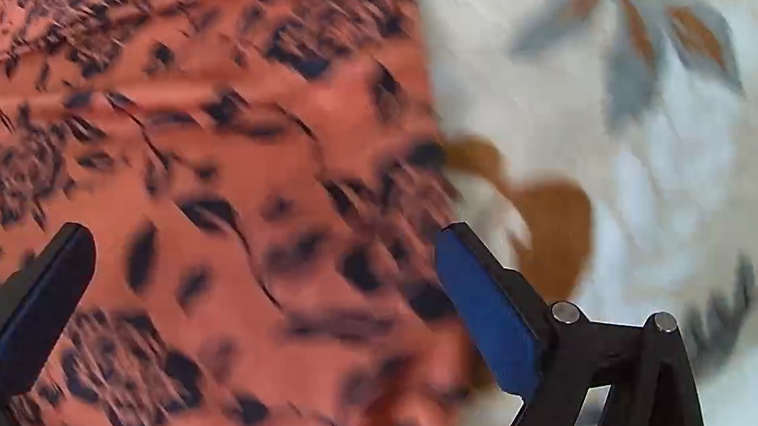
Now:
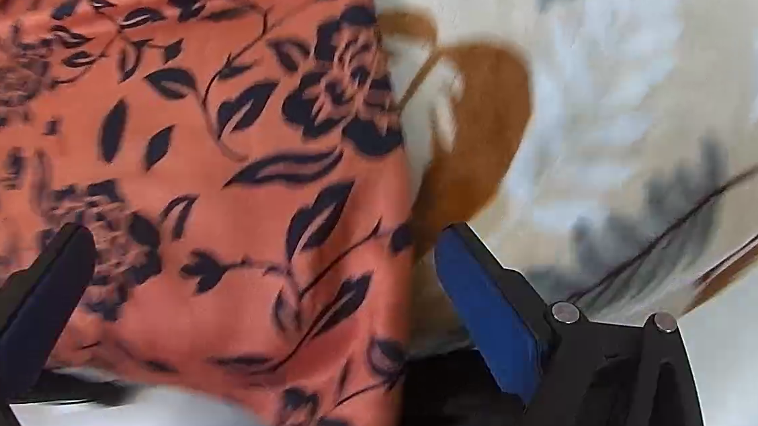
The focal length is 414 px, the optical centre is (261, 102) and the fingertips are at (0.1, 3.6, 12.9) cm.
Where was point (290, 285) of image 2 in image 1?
out of view
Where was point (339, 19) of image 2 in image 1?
[401, 155]
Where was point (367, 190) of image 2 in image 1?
[425, 357]
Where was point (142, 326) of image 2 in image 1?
out of view
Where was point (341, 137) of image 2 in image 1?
[400, 299]
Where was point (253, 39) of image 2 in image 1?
[300, 170]
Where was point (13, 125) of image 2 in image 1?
[25, 223]
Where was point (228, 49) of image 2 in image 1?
[272, 178]
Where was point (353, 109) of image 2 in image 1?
[415, 268]
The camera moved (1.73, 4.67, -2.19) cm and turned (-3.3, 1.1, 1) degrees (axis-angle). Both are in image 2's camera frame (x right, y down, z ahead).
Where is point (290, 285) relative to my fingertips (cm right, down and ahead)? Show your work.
Match in image 1: out of view, so can't triangulate
Depth by eye ≈ 14.2 cm
Right of the camera ≈ 1.1 cm
Down from the camera ≈ 6.7 cm
Offset = (right, down, depth) − fingertips = (1.1, 6.7, 14.2) − (0.1, 3.6, 12.9) = (1.0, 3.1, 1.3) cm
Would closing now pinch that exact spot? no
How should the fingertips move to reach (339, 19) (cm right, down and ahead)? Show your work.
Match in image 1: (401, 155)
Lens distortion: small
Without the rotation = (401, 155) rotated by (3.3, -1.1, -1) degrees = (392, 128)
Disparity in y = 128 − 19 = 109 px
Pixels from centre = 128 − 102 = 26 px
Depth = (focal length × move down − pixels from centre × move ahead) ÷ disparity = (414 × 4.67 − 26 × (-2.19)) ÷ 109 = (1933.38 − (-56.94)) ÷ 109 = 1990.32 ÷ 109 = 18.3 cm
Right of the camera ≈ 3.6 cm
Down from the camera ≈ -3.8 cm
Offset = (right, down, depth) − fingertips = (3.6, -3.8, 18.3) − (0.1, 3.6, 12.9) = (3.5, -7.4, 5.4) cm
Would closing now pinch that exact spot? no
